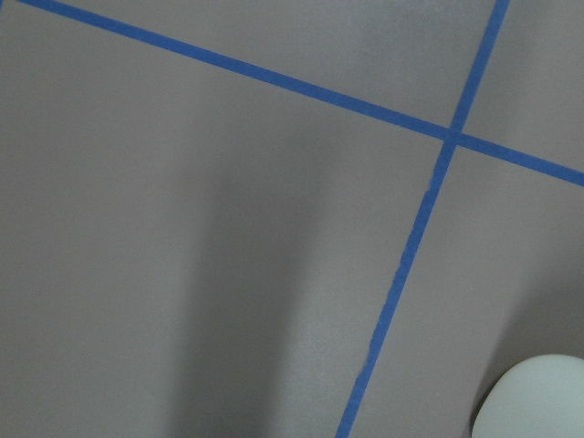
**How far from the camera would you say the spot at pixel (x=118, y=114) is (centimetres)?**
35 centimetres from the camera.

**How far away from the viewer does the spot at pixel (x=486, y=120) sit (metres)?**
The camera is 0.33 metres from the spot at pixel (x=486, y=120).

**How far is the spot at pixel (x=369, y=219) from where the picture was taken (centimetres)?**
34 centimetres or so.

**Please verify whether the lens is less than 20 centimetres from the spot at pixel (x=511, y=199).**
no

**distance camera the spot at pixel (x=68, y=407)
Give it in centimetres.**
37 centimetres or so.

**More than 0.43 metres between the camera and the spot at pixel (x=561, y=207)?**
no

